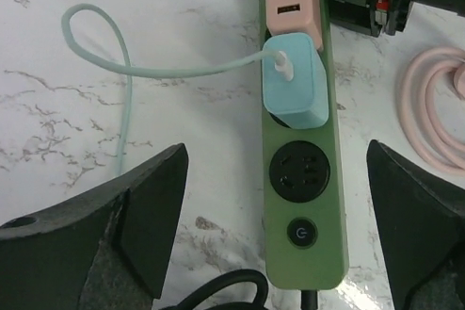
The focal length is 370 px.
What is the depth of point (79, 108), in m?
0.230
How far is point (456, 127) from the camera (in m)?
0.314
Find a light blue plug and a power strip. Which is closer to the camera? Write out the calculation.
Light blue plug: at (298, 101), depth ≈ 18.1 cm
Power strip: at (305, 216), depth ≈ 21.4 cm
Depths: 18.1 < 21.4
Closer: light blue plug
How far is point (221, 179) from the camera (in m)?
0.244
